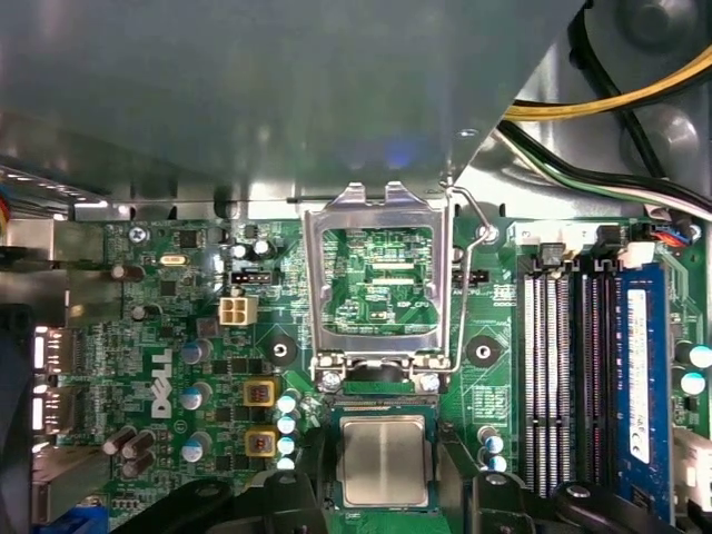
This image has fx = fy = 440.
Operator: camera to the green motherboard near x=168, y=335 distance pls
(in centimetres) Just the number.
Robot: 16.8
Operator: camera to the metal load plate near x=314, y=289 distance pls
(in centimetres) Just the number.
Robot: 14.9
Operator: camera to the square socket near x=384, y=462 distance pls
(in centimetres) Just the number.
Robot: 15.4
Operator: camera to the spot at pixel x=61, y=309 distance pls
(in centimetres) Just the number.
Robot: 14.0
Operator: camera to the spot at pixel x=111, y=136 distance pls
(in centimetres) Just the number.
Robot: 10.0
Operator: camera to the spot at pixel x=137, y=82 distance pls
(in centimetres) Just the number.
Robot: 7.4
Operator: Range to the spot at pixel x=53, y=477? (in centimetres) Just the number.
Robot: 13.9
